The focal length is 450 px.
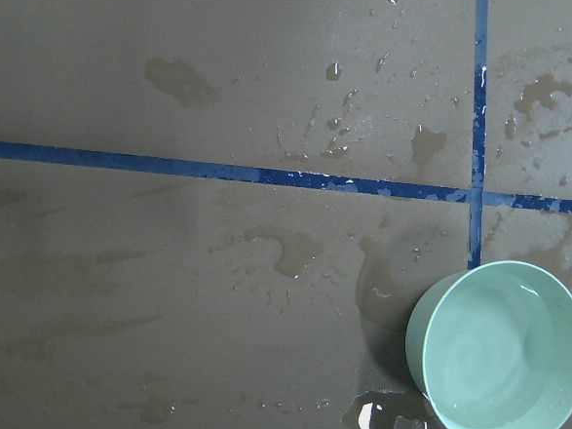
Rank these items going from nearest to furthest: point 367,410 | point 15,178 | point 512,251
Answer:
point 15,178 → point 367,410 → point 512,251

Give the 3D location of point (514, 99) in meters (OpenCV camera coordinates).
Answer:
(0.173, -0.087, 0.347)

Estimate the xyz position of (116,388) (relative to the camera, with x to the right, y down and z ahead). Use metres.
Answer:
(-0.103, 0.106, 0.273)

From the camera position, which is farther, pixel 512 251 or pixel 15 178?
pixel 512 251

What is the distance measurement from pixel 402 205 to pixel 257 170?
106 mm

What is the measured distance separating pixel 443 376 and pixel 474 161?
0.156 metres

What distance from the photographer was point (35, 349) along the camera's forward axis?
0.863ft

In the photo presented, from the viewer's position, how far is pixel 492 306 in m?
0.323

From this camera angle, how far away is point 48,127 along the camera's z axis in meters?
0.271

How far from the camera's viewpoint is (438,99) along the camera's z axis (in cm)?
33.2

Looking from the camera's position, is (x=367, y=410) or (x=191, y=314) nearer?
(x=191, y=314)

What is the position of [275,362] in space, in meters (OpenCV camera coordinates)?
(-0.007, 0.097, 0.296)

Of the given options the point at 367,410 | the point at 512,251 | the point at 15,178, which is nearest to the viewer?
the point at 15,178

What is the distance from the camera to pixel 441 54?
0.334 metres

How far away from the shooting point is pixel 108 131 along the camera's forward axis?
27.9cm

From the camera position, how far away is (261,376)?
0.293 meters

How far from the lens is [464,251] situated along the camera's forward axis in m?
0.331

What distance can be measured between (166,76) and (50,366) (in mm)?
190

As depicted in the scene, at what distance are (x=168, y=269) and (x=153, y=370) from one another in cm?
6.3

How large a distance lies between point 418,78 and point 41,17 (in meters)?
0.251

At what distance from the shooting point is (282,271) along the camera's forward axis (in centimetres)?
30.0

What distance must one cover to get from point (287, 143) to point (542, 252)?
0.212 m

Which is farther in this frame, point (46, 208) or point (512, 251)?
point (512, 251)
